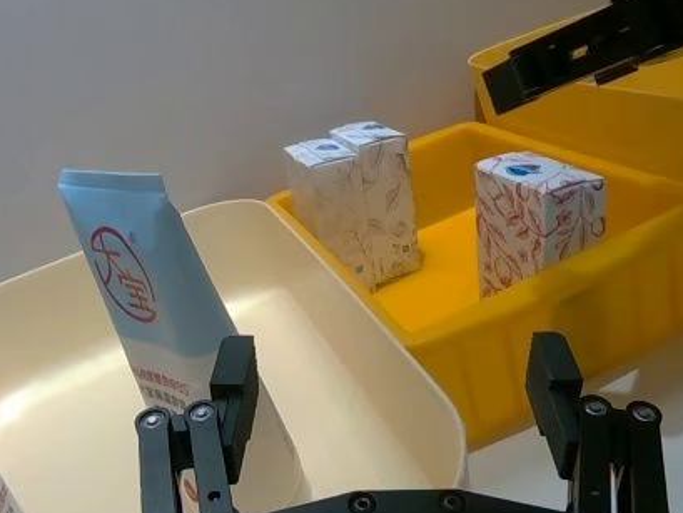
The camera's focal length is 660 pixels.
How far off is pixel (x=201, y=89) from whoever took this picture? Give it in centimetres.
About 45.3 cm.

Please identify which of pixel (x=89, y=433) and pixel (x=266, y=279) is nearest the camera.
Pixel (x=89, y=433).

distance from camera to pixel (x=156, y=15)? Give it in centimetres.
About 42.7 cm.

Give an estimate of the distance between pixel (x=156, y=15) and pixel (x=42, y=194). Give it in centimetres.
About 14.0 cm.

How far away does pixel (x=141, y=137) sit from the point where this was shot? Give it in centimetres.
About 45.0 cm.

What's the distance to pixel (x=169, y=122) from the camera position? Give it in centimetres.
About 45.3 cm.

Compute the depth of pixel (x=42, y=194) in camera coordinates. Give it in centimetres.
About 44.1 cm.

